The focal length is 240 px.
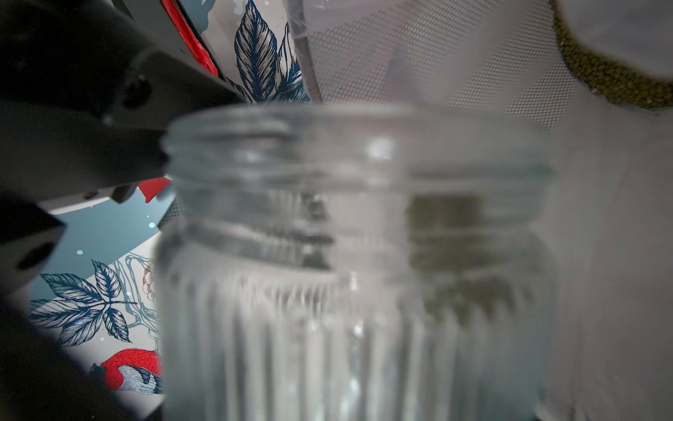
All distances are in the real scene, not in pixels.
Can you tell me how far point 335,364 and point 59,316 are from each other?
0.648m

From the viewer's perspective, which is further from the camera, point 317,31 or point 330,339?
point 317,31

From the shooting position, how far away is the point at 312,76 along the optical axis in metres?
0.167

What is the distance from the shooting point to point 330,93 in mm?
180

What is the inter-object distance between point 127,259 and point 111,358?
7.68 inches

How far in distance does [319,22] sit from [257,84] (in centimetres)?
39.4

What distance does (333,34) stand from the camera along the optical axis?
145mm

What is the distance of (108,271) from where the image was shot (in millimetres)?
465

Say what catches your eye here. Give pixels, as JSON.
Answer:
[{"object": "mung beans", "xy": [611, 80]}]

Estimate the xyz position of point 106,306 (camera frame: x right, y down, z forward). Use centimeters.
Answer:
(-45.6, 18.7, 47.0)

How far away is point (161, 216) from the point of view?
471mm

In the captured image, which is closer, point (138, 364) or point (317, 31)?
point (317, 31)

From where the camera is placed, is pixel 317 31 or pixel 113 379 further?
pixel 113 379

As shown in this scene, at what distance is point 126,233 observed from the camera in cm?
46.3

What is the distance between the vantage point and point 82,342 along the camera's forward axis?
0.468 m

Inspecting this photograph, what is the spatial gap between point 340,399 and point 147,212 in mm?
520

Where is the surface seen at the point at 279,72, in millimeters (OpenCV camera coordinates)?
(-112, -254, 481)

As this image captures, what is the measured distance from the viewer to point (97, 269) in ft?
1.513
